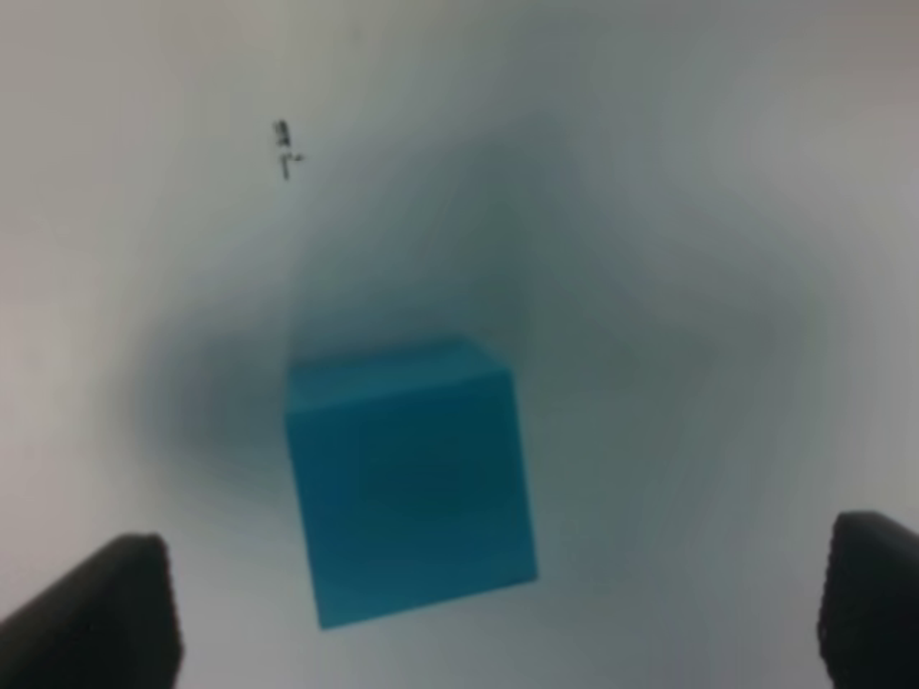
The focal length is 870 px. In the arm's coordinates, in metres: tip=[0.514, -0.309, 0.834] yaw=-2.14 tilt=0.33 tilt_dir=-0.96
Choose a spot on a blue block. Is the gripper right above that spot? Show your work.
Blue block: pixel (409, 475)
Where the gripper would land: (444, 496)
Offset right in the picture: about -0.006 m
Offset up in the picture: about 0.003 m
Picture right, in the arm's axes = (cos(yaw), sin(yaw)) = (cos(-2.14), sin(-2.14)) = (-0.539, -0.842)
Picture up, in the arm's axes = (-sin(yaw), cos(yaw)) = (0.842, -0.539)
Move = offset right * picture right + offset up * picture up = -0.006 * (-0.539, -0.842) + 0.003 * (0.842, -0.539) = (0.006, 0.003) m
Goal = tip + move = (0.514, -0.309) + (0.006, 0.003) = (0.520, -0.306) m
Length of the move = sqrt(0.006^2 + 0.003^2) = 0.007 m
Lined up (within 0.02 m)? 0.007 < 0.02, so yes
